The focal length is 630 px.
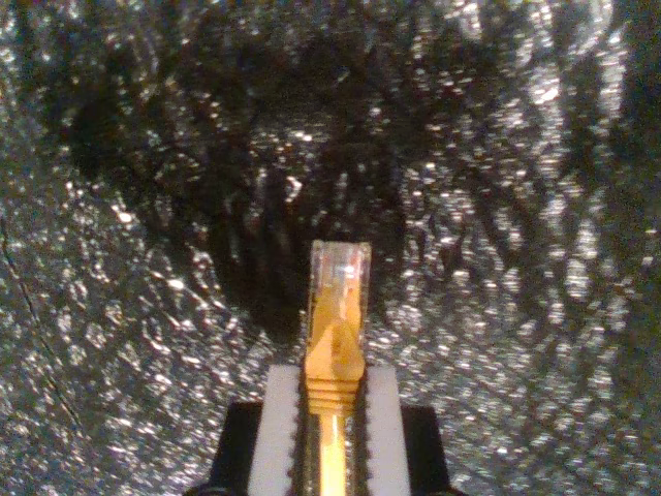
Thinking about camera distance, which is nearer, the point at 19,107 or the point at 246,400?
the point at 19,107

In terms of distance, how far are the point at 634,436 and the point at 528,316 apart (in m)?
0.070

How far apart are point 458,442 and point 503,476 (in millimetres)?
21

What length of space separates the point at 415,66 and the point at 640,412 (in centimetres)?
13.4

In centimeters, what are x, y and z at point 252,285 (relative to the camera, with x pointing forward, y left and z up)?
(14.8, 2.0, -1.0)

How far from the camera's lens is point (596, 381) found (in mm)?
182

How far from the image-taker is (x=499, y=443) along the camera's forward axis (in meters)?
0.193

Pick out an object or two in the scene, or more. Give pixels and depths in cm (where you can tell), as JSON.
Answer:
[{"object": "mat", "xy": [124, 310], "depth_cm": 14.6}, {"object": "cable", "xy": [334, 352]}]

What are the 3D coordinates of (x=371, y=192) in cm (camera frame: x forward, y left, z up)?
(14.0, -0.7, 1.2)

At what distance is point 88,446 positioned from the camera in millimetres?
165

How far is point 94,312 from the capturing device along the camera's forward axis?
145 millimetres

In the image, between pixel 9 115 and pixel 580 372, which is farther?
pixel 580 372

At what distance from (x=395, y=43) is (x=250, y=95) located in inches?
1.18

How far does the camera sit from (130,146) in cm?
12.6

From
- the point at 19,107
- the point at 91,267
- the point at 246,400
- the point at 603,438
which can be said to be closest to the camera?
the point at 19,107

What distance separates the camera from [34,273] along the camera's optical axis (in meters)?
0.137

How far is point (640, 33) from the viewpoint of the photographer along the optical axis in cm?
12.9

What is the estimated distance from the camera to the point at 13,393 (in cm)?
15.3
